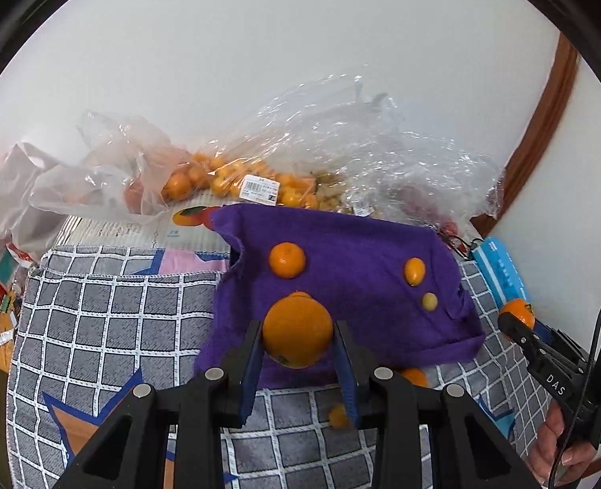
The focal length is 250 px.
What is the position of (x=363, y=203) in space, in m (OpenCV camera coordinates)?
(0.097, -0.064, 0.364)

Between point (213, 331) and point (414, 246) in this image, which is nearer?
point (213, 331)

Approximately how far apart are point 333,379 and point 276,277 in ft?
0.423

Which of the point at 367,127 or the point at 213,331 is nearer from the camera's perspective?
the point at 213,331

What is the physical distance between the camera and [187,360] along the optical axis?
0.186 meters

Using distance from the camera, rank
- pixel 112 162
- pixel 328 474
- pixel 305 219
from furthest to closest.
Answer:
pixel 305 219 → pixel 112 162 → pixel 328 474

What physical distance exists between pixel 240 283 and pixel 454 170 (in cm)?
30.9

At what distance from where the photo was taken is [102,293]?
20.2cm

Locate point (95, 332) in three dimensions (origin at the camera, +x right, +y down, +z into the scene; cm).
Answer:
(-21.1, 8.4, 17.3)

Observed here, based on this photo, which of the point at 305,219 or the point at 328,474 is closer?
the point at 328,474

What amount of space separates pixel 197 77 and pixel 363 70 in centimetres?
26.1

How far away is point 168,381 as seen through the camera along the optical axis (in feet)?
0.553

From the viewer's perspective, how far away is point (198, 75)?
287 millimetres

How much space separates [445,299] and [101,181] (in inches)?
17.93

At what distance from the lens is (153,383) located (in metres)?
0.163

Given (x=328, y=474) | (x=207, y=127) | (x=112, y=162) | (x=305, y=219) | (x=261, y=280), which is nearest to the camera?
(x=328, y=474)

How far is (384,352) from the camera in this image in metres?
0.242

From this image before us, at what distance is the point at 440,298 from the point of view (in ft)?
1.044

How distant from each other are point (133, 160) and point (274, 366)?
231 mm

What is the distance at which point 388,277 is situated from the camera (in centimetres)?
32.3

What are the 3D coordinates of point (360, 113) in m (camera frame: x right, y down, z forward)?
(0.096, -0.214, 0.349)

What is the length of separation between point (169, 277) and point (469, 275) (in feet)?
1.570

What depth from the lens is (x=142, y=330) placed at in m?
0.193
